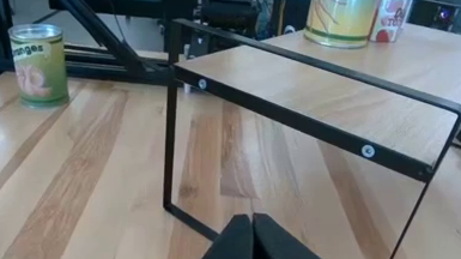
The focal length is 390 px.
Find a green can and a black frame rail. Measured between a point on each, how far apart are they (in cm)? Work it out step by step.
Green can: at (35, 38), depth ≈ 49.8 cm
Black frame rail: at (408, 166), depth ≈ 21.6 cm
Gap across the image ≈ 37.3 cm
Depth gap = 49.8 - 21.6 = 28.2 cm
Distance = √(gap across the image² + depth gap²) = √(37.3² + 28.2²) = 46.8 cm
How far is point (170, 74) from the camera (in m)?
0.314
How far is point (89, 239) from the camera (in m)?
0.343
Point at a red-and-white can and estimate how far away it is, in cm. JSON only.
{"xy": [394, 0], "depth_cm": 41.3}
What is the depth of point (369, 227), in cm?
38.9
